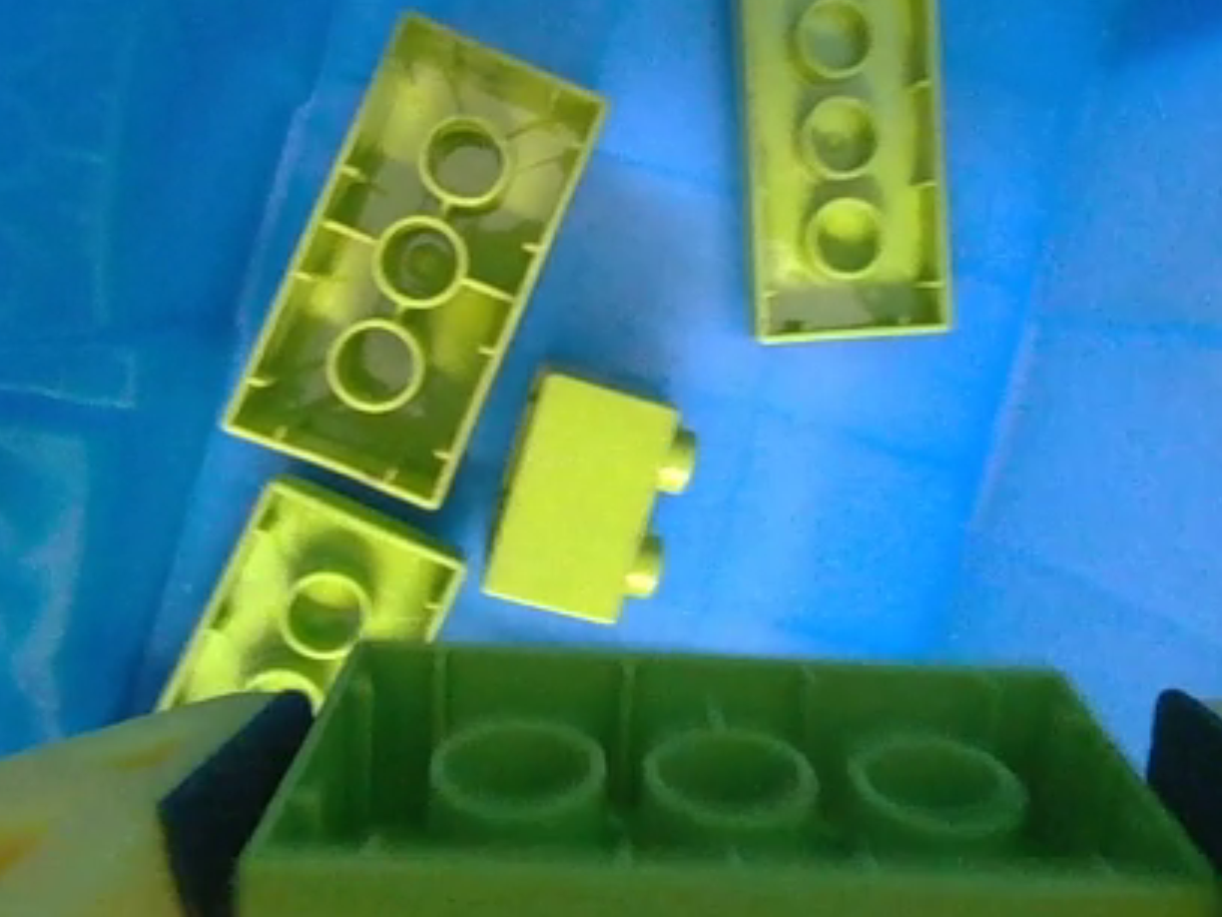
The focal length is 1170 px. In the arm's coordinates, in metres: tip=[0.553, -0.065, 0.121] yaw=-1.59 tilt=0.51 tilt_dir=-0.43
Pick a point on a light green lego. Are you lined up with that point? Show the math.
Light green lego: pixel (720, 846)
Spot straight below the gripper: (734, 756)
Error right in the picture ≈ -0.005 m
Error up in the picture ≈ 0.003 m
Picture right, in the arm's axes = (cos(yaw), sin(yaw)) = (cos(-1.59), sin(-1.59)) = (-0.019, -1.000)
Picture up, in the arm's axes = (-sin(yaw), cos(yaw)) = (1.000, -0.019)
Move = error right × picture right + error up × picture up = -0.005 × (-0.019, -1.000) + 0.003 × (1.000, -0.019) = (0.003, 0.005) m
Goal = tip + move = (0.553, -0.065) + (0.003, 0.005) = (0.556, -0.060) m
Length of the move = √(0.003² + 0.005²) = 0.006 m
Lined up (within 0.02 m)? 0.006 < 0.02, so yes
